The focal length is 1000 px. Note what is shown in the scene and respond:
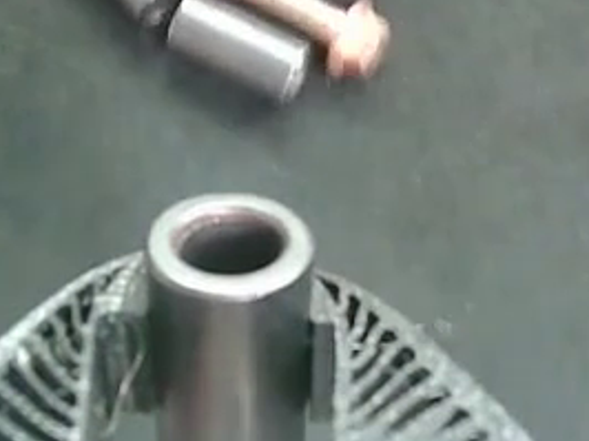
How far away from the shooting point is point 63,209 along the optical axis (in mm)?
256

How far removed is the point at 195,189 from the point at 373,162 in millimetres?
47

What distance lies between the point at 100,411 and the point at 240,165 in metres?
0.160

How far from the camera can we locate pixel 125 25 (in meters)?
0.269

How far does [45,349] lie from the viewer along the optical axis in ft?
0.352

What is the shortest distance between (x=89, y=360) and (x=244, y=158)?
0.159m

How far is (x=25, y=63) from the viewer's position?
265 millimetres

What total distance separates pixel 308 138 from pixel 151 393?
0.151 m

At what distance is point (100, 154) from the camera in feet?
0.852

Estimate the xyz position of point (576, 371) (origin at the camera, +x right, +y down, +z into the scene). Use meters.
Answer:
(0.068, 0.036, 0.252)

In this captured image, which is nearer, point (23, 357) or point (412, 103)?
point (23, 357)

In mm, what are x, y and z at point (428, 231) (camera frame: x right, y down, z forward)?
(34, 3, 259)

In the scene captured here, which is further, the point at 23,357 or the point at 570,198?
the point at 570,198

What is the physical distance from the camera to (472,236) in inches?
10.20

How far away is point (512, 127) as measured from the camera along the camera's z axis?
267 mm

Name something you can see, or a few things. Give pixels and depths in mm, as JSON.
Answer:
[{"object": "dark sleeve", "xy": [231, 380], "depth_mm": 114}]

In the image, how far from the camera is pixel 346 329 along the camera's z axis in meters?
0.116
